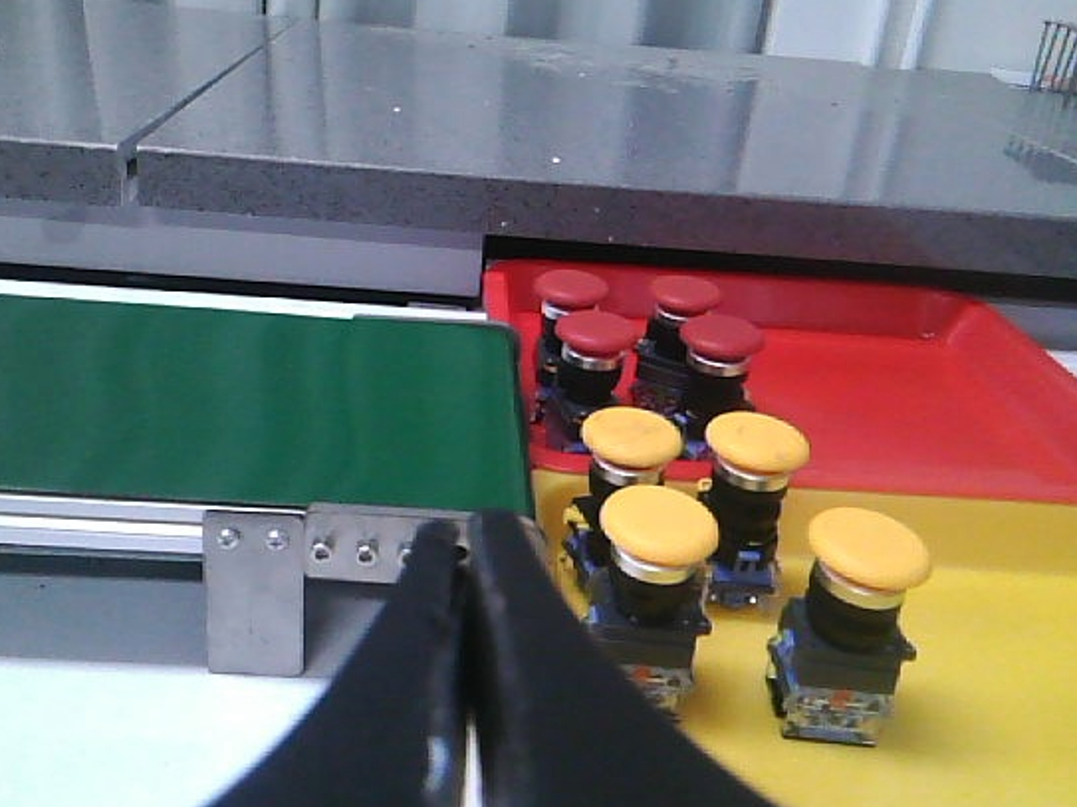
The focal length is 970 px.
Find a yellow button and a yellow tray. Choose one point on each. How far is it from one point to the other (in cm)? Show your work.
Yellow button: pixel (653, 522), depth ≈ 31.7 cm
Yellow tray: pixel (992, 734), depth ≈ 34.5 cm
Difference in the image plane ≈ 14.7 cm
Depth difference = 34.5 − 31.7 = 2.8 cm
Distance = √(difference in the image plane² + depth difference²) = √(14.7² + 2.8²) = 15.0 cm
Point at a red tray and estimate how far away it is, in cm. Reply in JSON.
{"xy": [917, 393], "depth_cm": 57.8}
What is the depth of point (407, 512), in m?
0.32
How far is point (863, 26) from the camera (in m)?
1.17
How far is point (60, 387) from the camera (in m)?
0.38
